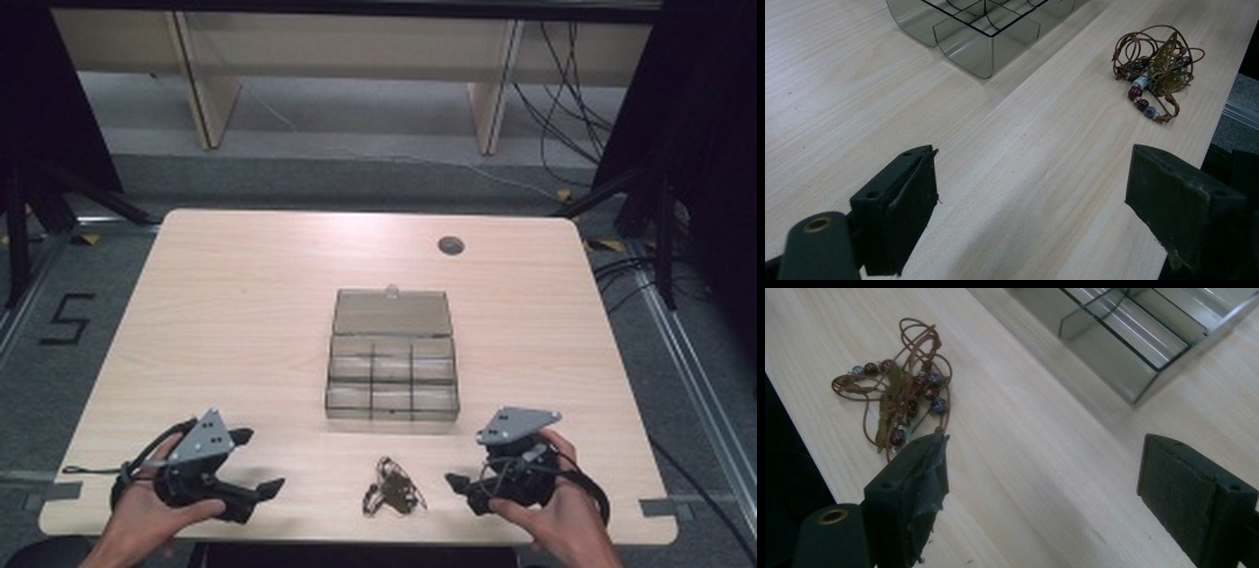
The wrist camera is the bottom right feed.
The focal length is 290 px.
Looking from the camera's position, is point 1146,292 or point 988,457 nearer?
point 988,457

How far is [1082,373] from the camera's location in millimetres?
182

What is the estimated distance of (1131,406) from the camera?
17.2 cm

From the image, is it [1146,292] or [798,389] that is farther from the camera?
[1146,292]

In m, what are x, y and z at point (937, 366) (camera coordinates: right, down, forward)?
(-0.047, -0.040, 0.186)

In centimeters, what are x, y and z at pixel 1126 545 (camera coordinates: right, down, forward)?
(5.7, 5.8, 14.2)

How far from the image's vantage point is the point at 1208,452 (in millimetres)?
159

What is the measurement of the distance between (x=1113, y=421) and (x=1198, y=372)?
0.068 m

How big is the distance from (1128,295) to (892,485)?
0.206 m

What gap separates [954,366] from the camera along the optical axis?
0.609ft

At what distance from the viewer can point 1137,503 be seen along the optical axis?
149mm

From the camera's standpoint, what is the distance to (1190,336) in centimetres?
19.1

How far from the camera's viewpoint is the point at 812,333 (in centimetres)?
19.9

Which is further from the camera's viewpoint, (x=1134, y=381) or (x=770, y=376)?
(x=770, y=376)

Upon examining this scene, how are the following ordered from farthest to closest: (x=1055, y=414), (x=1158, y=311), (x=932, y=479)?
(x=1158, y=311) > (x=1055, y=414) > (x=932, y=479)

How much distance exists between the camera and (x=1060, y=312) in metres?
0.201

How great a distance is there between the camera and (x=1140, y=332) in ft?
0.629

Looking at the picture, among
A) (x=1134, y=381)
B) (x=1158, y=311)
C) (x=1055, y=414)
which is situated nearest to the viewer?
(x=1134, y=381)

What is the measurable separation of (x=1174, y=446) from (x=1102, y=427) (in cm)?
8.2

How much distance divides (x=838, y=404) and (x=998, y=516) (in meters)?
0.118

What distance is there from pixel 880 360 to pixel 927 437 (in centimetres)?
12.3

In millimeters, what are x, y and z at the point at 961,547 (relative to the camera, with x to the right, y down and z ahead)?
(-25, 59, 143)

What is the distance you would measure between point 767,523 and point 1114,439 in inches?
9.85
